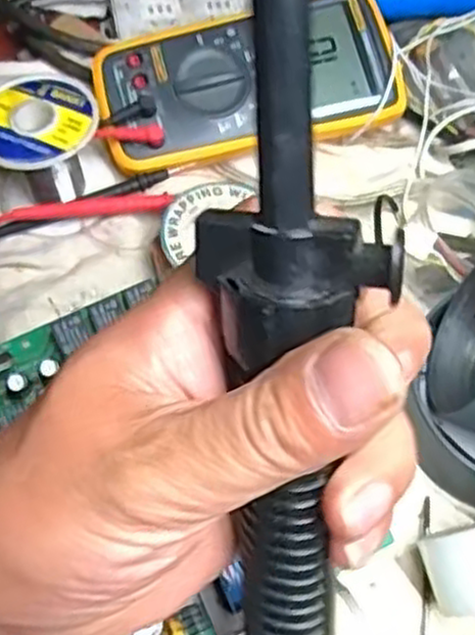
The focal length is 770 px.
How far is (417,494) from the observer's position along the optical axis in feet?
1.247

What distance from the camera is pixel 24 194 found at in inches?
17.69

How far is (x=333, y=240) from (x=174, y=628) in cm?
22.5

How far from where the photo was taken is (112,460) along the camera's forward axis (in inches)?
6.78

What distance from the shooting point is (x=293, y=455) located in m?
0.163

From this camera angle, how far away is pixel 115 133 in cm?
42.7

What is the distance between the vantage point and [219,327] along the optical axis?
18.7 cm

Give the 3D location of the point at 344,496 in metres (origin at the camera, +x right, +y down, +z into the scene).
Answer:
(0.026, 0.042, 0.189)

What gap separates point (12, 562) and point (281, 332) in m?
0.081

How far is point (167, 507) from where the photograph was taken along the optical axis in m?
0.170

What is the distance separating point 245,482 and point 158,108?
0.312m

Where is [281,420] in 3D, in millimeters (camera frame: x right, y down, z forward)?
(9, 21, 161)

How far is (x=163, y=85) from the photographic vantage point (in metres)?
0.438

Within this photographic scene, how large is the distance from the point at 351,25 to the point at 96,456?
0.361 m

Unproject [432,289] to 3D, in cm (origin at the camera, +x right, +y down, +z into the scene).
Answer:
(11.0, -1.7, 43.4)

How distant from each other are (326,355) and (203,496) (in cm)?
4.1

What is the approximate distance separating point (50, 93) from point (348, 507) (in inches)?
11.62

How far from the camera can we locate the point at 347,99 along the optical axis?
0.447m
